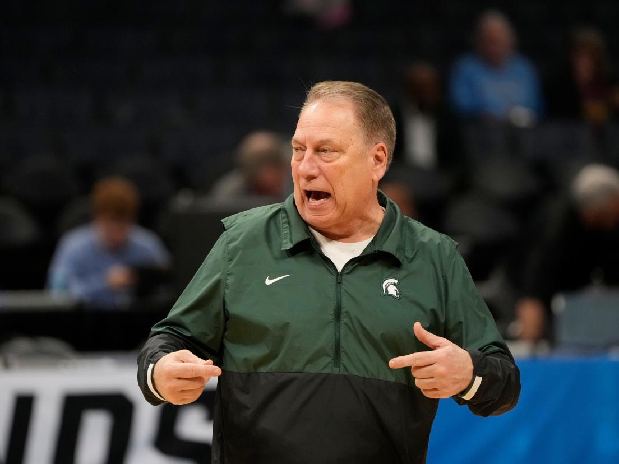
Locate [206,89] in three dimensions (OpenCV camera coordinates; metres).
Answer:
(-0.94, -1.30, 18.31)

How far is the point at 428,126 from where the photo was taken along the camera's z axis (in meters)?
16.0

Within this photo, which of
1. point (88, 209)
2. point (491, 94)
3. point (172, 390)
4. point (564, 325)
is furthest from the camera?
point (491, 94)

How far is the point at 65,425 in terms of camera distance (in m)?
7.85

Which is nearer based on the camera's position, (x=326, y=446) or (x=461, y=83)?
(x=326, y=446)

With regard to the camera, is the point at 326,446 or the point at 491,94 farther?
the point at 491,94

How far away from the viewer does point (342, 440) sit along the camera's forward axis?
4.72 meters

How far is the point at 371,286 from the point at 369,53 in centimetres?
1522

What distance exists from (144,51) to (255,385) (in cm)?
1437

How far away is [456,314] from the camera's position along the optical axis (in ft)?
16.0

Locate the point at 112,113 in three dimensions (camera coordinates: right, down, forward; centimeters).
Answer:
(-169, -102, 1730)

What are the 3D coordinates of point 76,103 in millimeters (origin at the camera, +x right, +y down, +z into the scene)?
(-1994, -1101, 17253)

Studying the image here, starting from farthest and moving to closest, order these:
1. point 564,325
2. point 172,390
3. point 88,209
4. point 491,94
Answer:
point 491,94
point 88,209
point 564,325
point 172,390

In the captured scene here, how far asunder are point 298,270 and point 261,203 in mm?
5084

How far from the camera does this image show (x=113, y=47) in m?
18.8

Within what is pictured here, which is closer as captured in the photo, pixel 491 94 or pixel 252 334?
pixel 252 334

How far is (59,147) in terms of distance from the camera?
1639 cm

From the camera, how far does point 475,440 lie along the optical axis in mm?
8218

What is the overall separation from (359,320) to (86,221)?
31.6 ft

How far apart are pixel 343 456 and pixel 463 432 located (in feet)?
11.6

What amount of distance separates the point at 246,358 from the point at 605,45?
16057 mm

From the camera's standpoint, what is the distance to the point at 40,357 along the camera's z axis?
9.06 metres

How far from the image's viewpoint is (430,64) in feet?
64.9
